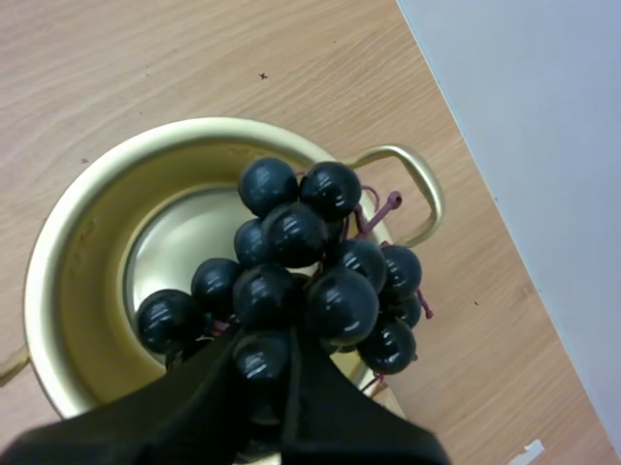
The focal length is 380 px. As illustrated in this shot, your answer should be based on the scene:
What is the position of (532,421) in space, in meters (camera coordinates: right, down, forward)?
(0.173, 0.147, 0.294)

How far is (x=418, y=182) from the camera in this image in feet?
0.577

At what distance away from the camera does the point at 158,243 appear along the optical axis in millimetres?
226

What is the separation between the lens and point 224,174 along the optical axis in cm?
21.6

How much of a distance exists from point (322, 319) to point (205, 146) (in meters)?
0.112

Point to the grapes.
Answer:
(302, 276)

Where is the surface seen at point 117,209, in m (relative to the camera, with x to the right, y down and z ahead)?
(-0.096, -0.013, 0.184)

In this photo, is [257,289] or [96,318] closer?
[257,289]

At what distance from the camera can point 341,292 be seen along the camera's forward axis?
0.343ft

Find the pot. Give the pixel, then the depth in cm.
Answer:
(88, 292), 18.2 cm

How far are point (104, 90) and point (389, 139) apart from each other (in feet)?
0.614

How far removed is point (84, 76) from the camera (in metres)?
0.221

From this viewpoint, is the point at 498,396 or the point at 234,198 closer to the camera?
the point at 234,198

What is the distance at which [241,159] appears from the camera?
0.633ft

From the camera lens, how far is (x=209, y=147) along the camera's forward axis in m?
0.179

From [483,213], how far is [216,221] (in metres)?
0.199

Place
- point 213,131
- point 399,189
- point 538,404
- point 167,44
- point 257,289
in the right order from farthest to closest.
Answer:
point 538,404 → point 399,189 → point 167,44 → point 213,131 → point 257,289

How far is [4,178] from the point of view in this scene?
0.690 feet

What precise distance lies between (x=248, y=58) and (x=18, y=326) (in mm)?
212
